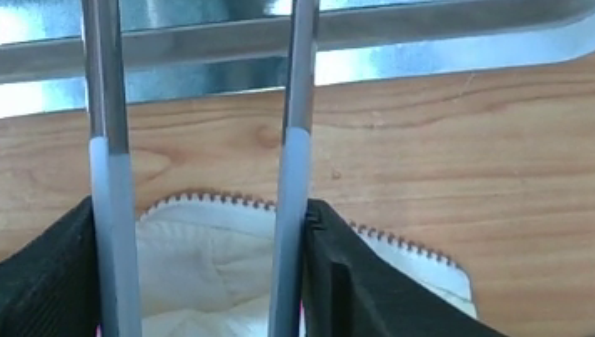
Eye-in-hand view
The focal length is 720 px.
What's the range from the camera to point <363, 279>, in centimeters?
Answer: 10.1 cm.
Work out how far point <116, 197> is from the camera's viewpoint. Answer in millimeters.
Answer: 128 mm.
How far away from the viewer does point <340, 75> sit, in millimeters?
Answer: 211 mm.
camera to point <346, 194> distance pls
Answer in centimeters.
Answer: 23.2 cm.
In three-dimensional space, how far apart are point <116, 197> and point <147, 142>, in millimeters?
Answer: 93 mm.
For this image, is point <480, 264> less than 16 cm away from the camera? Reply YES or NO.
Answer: NO.
